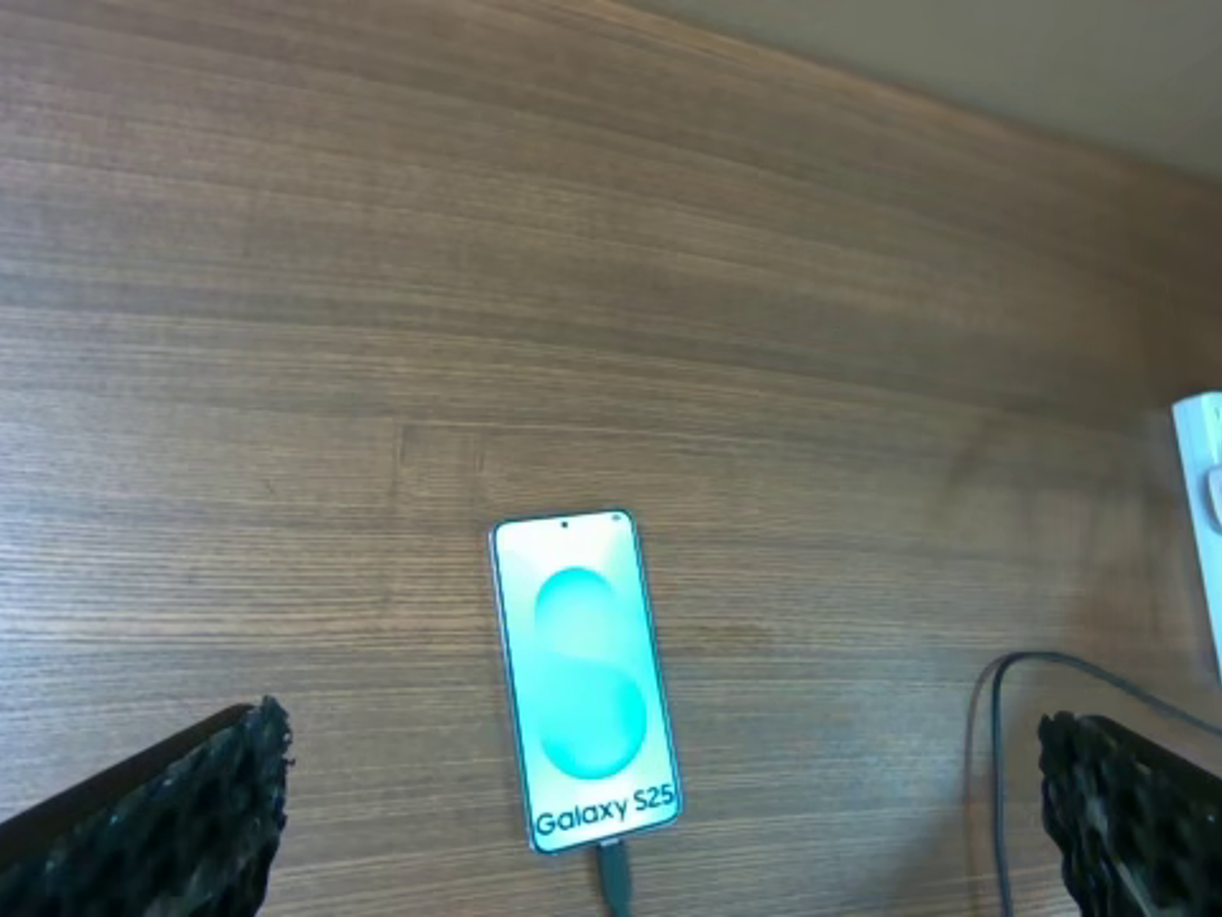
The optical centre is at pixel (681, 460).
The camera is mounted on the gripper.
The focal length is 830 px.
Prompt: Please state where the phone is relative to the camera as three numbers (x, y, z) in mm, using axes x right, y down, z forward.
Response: (-34, 141, 364)

